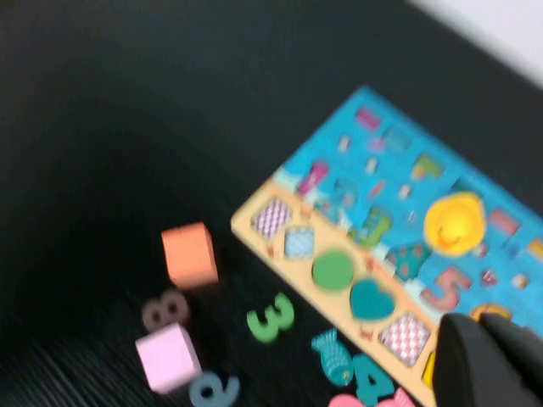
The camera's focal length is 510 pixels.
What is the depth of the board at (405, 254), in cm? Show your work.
True span ≈ 19.8 cm
Endpoints: (338, 329), (479, 173)
Span in pixels = √((479 - 338)² + (329 - 173)²) = 210 px
Depth = focal length · true span / span in pixels = 510 · 19.8 / 210 = 48.1 cm
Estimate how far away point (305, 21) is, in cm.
55.5
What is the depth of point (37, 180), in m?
0.507
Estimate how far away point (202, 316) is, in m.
0.446
